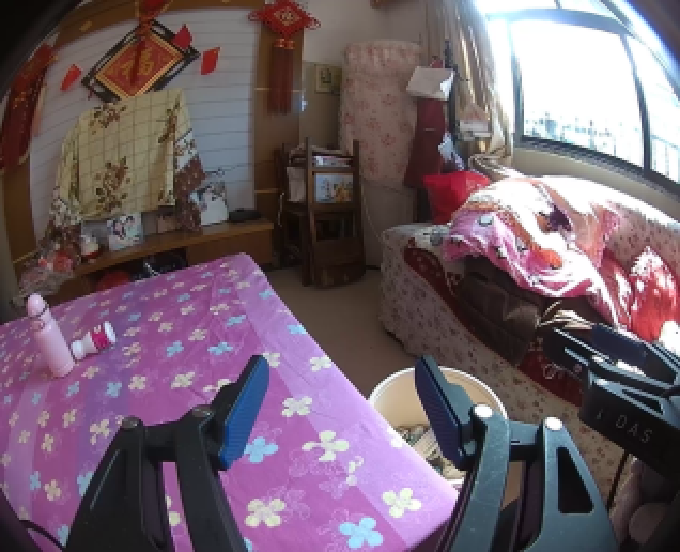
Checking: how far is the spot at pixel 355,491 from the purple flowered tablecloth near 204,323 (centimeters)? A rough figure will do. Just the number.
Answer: 42
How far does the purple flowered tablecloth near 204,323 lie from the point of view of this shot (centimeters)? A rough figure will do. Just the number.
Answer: 48
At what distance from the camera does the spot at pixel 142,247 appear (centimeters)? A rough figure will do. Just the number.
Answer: 117
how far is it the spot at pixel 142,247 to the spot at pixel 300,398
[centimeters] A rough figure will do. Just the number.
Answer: 143
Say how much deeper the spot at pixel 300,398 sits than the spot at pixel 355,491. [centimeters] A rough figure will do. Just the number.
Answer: 12
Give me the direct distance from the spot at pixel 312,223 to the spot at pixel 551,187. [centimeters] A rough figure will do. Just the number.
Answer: 126
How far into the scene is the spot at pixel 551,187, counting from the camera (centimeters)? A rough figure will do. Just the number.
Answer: 75
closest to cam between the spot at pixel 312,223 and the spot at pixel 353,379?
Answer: spot at pixel 353,379
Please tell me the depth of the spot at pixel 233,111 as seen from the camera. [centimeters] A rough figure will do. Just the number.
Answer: 135
